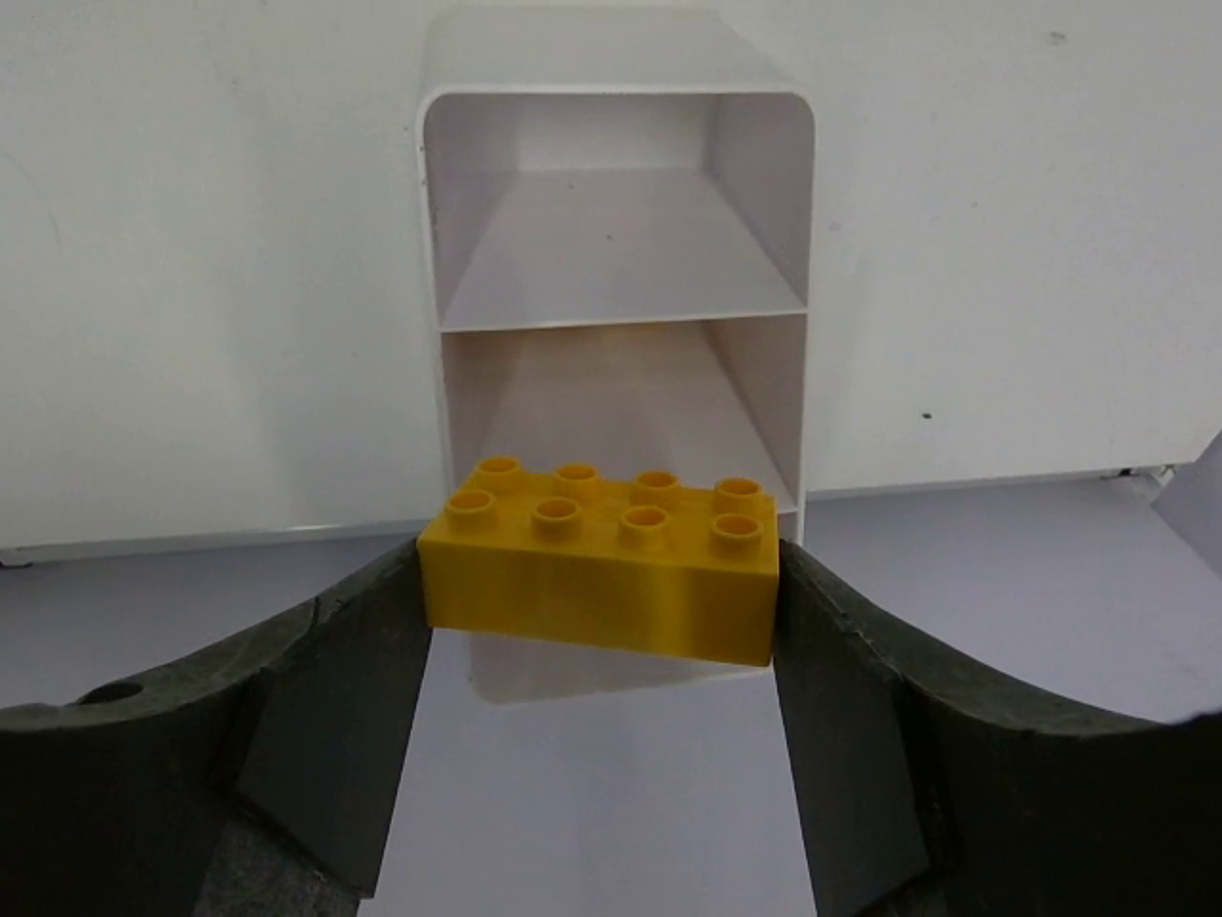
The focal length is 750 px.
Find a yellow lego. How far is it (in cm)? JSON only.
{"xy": [652, 564], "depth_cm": 12.1}
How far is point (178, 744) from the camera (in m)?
0.061
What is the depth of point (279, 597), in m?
0.359
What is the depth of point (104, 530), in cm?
32.2
